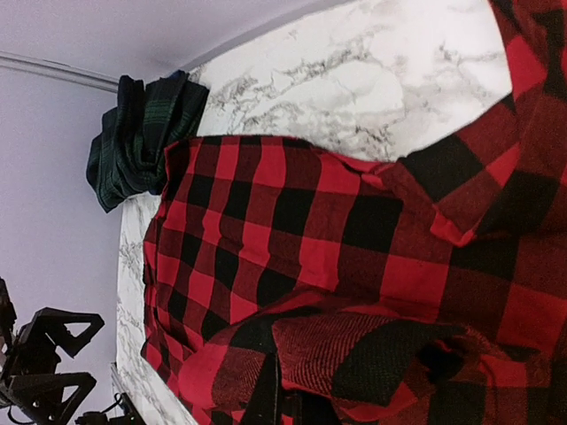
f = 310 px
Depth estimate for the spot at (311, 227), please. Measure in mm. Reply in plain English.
About 240 millimetres.
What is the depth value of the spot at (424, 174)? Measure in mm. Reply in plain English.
Close to 163 millimetres.
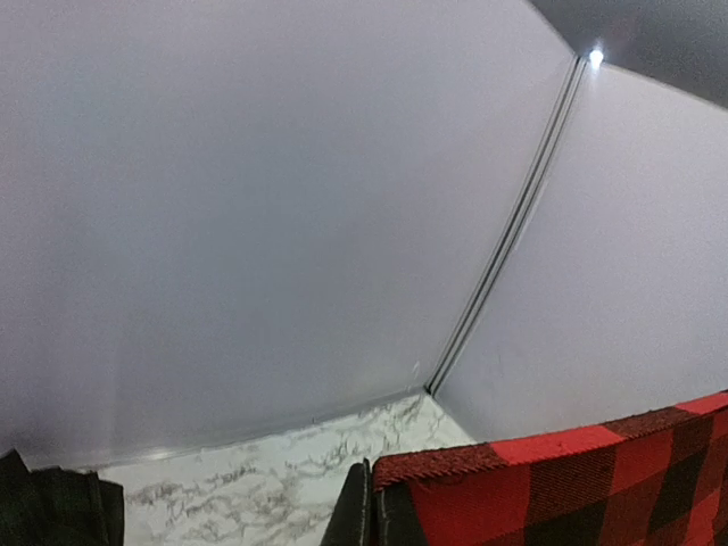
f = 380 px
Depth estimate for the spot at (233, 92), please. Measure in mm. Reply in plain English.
About 392 millimetres.
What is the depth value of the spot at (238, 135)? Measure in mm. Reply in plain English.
Close to 424 millimetres.
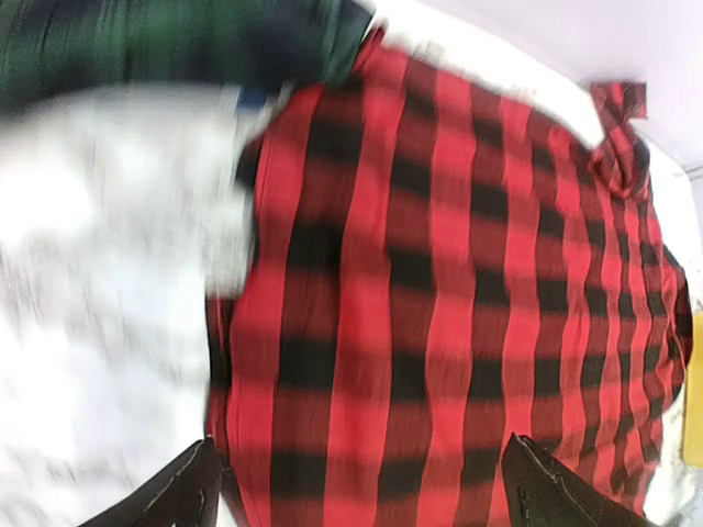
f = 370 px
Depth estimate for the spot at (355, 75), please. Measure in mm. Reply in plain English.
About 277 millimetres.
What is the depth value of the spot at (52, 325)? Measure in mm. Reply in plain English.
Close to 183 millimetres.
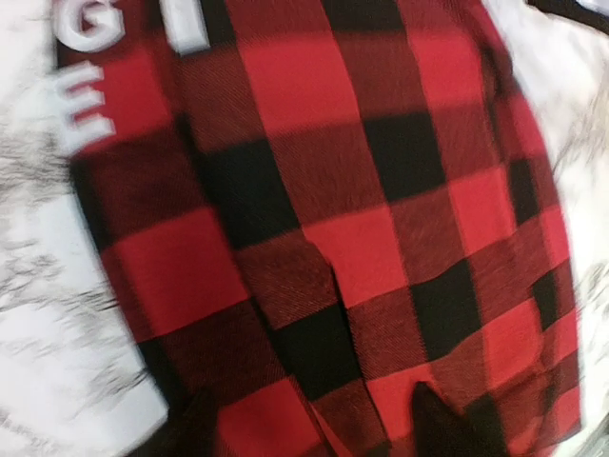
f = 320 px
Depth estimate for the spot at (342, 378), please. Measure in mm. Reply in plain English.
About 127 millimetres.
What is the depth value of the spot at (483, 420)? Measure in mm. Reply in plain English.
Close to 133 millimetres.
